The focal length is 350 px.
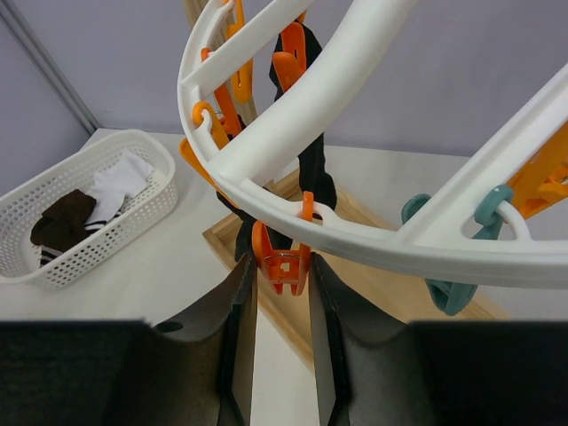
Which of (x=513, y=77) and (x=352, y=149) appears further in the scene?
(x=352, y=149)

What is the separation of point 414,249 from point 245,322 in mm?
56

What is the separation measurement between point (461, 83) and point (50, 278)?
0.758 meters

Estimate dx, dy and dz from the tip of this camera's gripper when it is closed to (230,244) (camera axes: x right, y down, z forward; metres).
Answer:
(-0.099, 0.029, 0.465)

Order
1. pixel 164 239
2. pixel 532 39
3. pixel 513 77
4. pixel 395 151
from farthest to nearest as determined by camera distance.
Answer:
pixel 395 151 > pixel 164 239 > pixel 513 77 > pixel 532 39

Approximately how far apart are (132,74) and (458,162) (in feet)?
2.319

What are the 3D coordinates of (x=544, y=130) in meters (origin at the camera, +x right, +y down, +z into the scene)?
(0.076, -0.026, 0.102)

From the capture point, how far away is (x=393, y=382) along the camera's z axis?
0.047 metres

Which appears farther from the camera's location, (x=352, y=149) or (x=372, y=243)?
(x=352, y=149)

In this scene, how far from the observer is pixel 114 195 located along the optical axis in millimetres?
708

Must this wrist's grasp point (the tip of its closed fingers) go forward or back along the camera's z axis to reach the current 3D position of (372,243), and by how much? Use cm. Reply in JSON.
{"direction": "back", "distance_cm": 4.8}

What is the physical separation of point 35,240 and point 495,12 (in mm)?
885

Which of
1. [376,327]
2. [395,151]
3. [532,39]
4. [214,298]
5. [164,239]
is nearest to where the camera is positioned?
[376,327]

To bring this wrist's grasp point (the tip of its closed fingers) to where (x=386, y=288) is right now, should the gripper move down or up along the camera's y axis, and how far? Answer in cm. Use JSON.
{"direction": "down", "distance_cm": 9.2}

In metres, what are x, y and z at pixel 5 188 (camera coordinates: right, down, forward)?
(-0.614, -0.061, 0.748)

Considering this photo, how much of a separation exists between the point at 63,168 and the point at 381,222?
0.635 meters

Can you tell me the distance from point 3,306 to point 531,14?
0.962 metres

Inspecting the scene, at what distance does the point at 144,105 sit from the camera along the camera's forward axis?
819mm

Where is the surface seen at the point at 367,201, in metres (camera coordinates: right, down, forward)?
(0.150, -0.029, 0.651)

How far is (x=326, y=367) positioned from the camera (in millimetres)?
99

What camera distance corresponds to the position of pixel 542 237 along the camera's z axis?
0.563 m

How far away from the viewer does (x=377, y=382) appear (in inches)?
2.04

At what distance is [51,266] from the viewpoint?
55.0 cm

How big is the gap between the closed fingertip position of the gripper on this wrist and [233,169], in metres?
0.045

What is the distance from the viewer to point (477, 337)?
0.033 m

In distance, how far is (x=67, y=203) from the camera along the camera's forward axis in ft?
2.235

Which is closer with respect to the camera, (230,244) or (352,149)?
(230,244)
